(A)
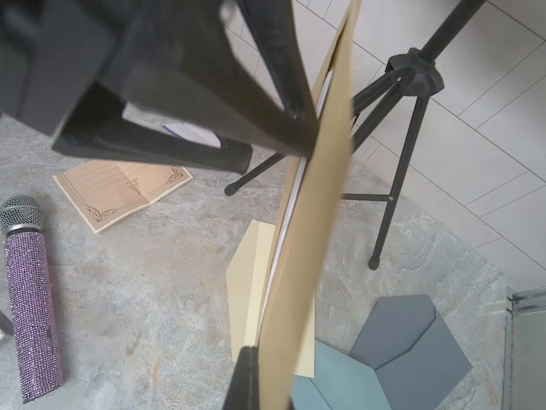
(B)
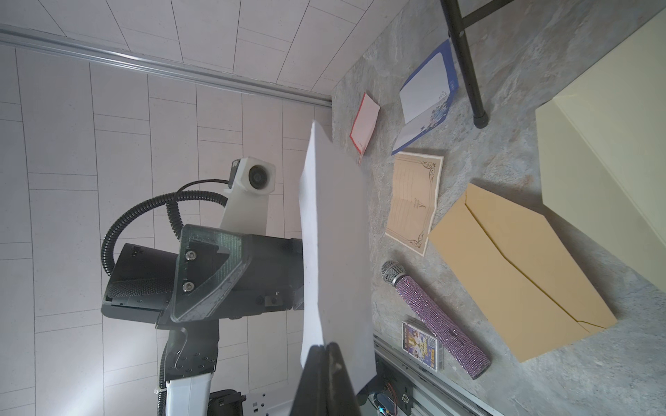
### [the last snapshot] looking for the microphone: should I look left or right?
right

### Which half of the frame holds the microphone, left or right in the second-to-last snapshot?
left

